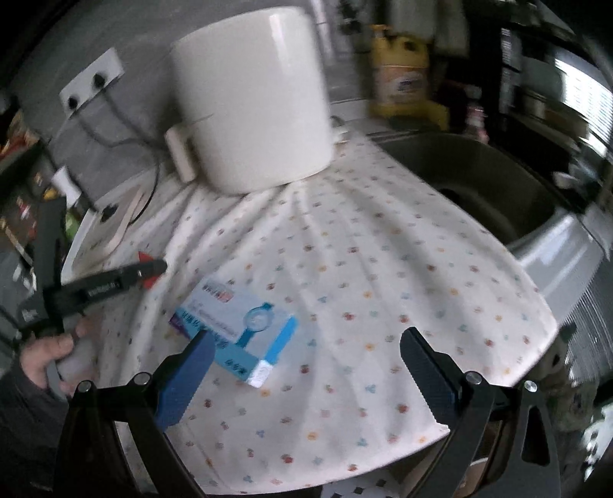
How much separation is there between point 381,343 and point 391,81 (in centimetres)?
52.0

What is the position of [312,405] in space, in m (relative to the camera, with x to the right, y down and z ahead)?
(0.004, 0.103, 0.148)

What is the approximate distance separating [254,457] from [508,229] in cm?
58.0

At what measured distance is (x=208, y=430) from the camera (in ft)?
0.465

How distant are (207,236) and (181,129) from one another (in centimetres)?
19.6

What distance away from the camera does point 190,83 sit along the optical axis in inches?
7.66

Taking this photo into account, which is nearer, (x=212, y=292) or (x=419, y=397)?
(x=419, y=397)

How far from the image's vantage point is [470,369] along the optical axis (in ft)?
0.439

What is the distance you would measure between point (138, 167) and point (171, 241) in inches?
12.79

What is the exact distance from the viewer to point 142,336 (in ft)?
0.669

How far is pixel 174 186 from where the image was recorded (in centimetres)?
40.5

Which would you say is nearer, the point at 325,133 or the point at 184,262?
the point at 184,262

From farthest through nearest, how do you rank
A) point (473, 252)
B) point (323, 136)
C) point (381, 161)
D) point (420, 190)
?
point (381, 161) → point (323, 136) → point (420, 190) → point (473, 252)

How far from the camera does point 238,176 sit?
0.298 m

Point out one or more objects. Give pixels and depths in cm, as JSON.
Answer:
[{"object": "steel sink", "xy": [490, 184], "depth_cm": 38.3}, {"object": "large white air fryer", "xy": [249, 107], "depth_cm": 22.8}]

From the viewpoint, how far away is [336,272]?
218mm

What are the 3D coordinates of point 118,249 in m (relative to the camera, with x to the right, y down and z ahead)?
(-0.326, -0.023, 0.312)

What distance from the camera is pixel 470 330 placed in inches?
5.97
